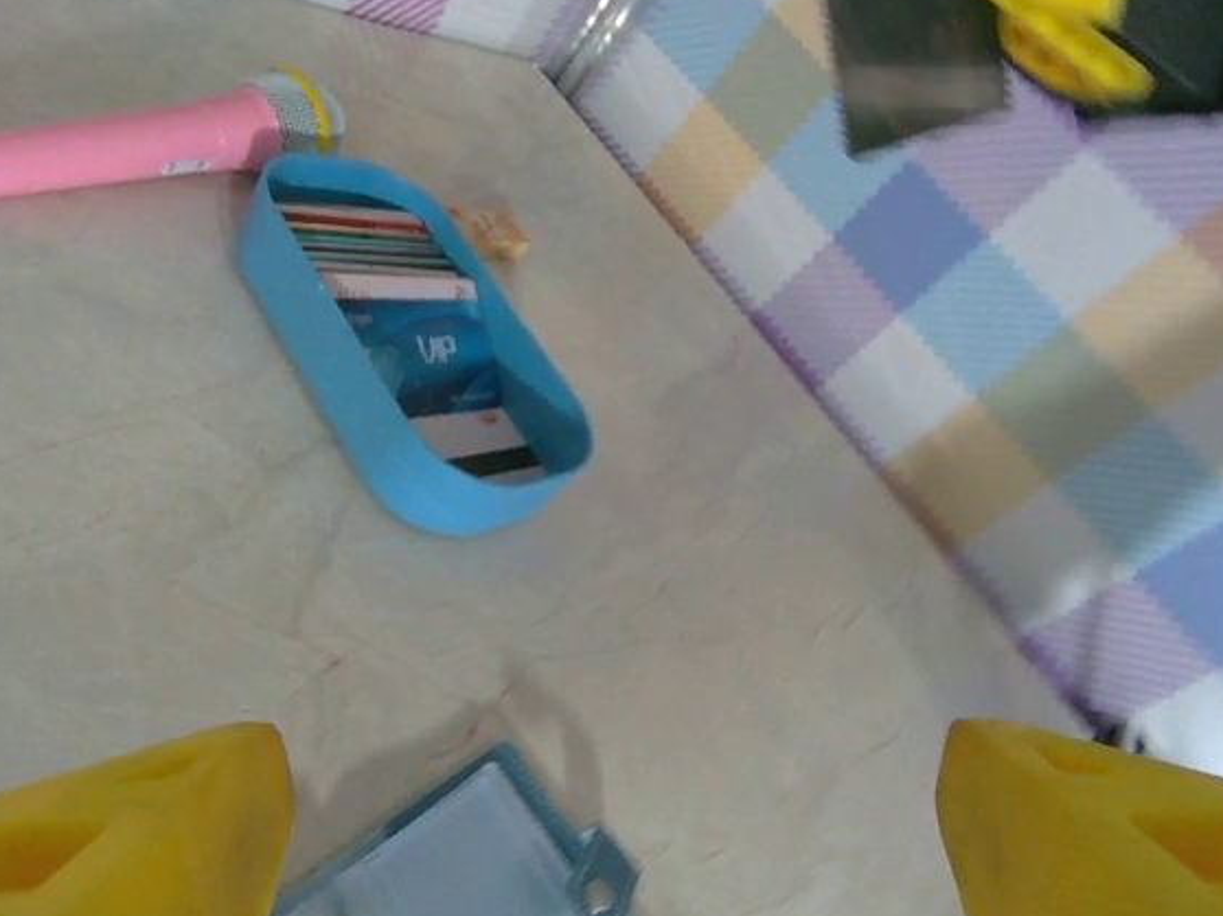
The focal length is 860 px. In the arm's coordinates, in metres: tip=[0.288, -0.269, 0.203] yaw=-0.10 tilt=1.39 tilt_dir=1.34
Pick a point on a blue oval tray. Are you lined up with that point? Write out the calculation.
Blue oval tray: at (356, 408)
Spot straight below the gripper: below the image
Error right in the image ≈ -0.015 m
Error up in the image ≈ 0.219 m
Image right, in the arm's axes = (cos(yaw), sin(yaw)) = (cos(-0.10), sin(-0.10)) = (0.995, -0.100)
Image up, in the arm's axes = (-sin(yaw), cos(yaw)) = (0.100, 0.995)
Move = error right × image right + error up × image up = -0.015 × (0.995, -0.100) + 0.219 × (0.100, 0.995) = (0.007, 0.219) m
Target = tip + move = (0.288, -0.269) + (0.007, 0.219) = (0.295, -0.050) m
Length of the move = √(0.007² + 0.219²) = 0.219 m
Lined up (within 0.02 m)? 0.219 ≥ 0.02, so no
